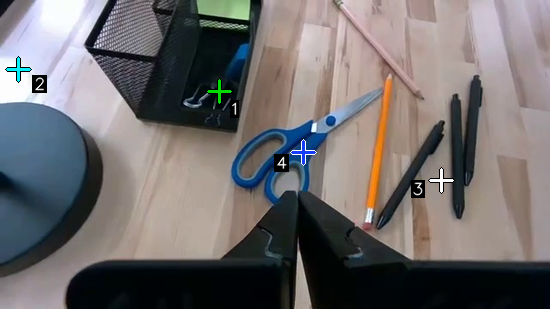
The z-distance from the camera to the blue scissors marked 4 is 27 cm.
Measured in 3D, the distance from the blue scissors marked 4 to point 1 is 10 cm.
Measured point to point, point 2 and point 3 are 46 cm apart.
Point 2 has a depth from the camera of 30 cm.
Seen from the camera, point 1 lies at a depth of 28 cm.
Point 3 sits 27 cm from the camera.
